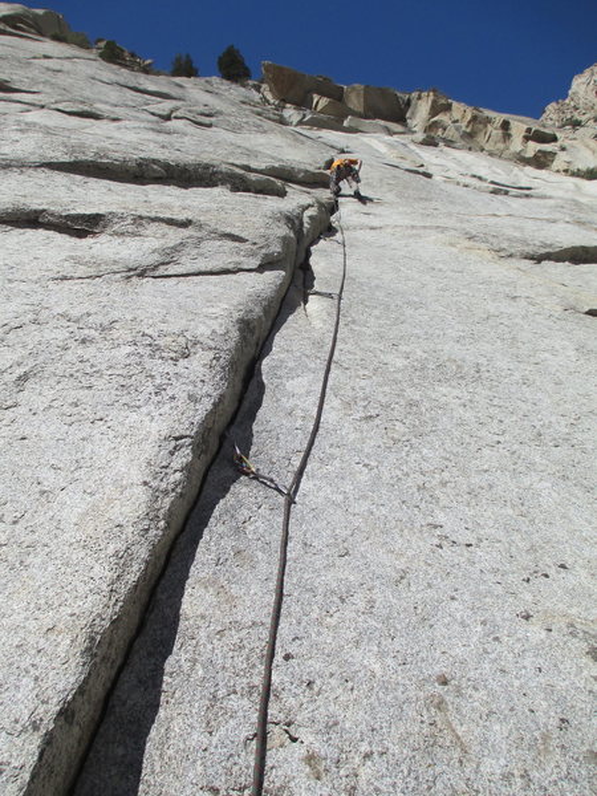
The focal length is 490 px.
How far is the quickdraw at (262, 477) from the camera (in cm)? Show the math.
Opposite edges: (233, 446), (290, 497)
Real size ~ 38.1 cm
Size in pixels = sqrt((290 - 233)**2 + (497 - 446)**2) = 76 px
Depth = focal length * real size / size in pixels = 490 * 38.1 / 76 = 245.6 cm
